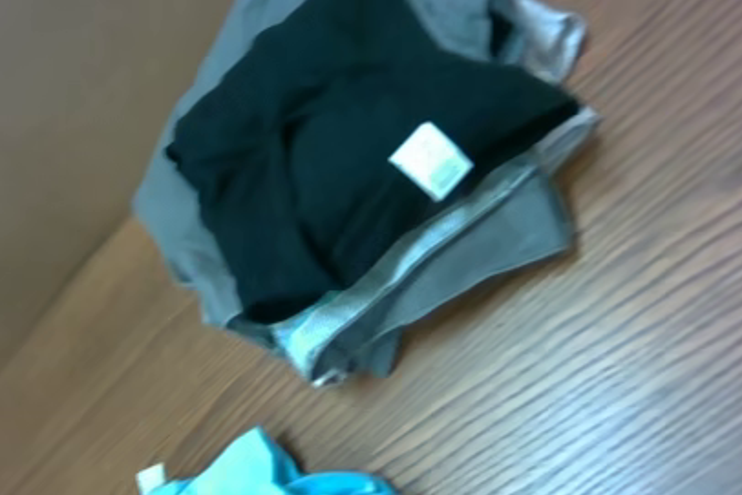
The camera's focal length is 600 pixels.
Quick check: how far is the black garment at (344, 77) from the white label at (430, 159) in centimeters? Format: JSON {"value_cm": 9.6}
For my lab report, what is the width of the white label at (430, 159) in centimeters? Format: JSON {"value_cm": 3.5}
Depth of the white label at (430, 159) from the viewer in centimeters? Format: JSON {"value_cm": 31.4}
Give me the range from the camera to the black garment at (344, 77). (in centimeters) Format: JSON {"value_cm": 36.9}
